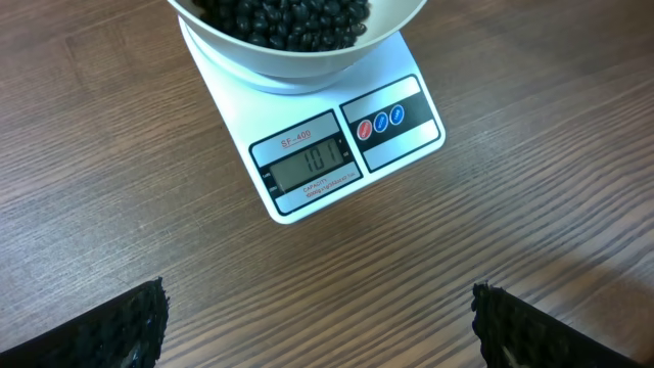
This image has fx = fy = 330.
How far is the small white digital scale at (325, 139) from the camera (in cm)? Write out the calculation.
Actual size: about 14.9 cm
Edge pixels: (227, 125), (402, 40)
Size in pixels = sqrt((402 - 227)^2 + (125 - 40)^2) = 195 px
Depth = focal length * actual size / size in pixels = 330 * 14.9 / 195 = 25.2 cm
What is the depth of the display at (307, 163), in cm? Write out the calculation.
Actual size: about 5.2 cm
Edge pixels: (274, 180), (338, 148)
Size in pixels = sqrt((338 - 274)^2 + (180 - 148)^2) = 72 px
Depth = focal length * actual size / size in pixels = 330 * 5.2 / 72 = 23.8 cm
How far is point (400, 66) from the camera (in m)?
0.256
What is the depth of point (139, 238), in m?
0.232
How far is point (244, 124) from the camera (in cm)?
23.2
